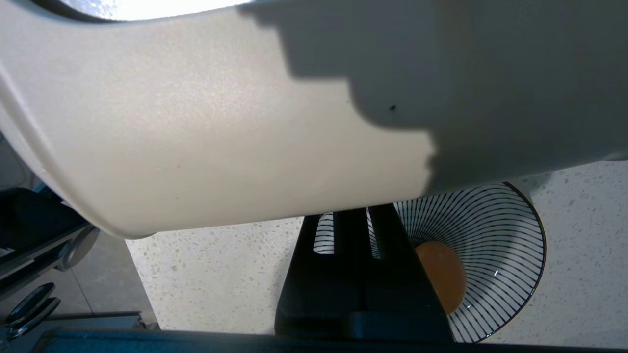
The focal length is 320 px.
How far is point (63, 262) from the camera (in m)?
0.622
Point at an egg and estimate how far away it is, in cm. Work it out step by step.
Pixel: (442, 274)
Edges: (431, 241), (461, 302)
Apparent span = √((461 − 431)² + (302 − 241)²) = 68 px
Actual span ≈ 5.0 cm
Depth = focal length × actual span / apparent span = 320 × 5.0 / 68 = 23.5 cm
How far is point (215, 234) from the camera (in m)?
0.255
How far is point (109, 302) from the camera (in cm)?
125.2
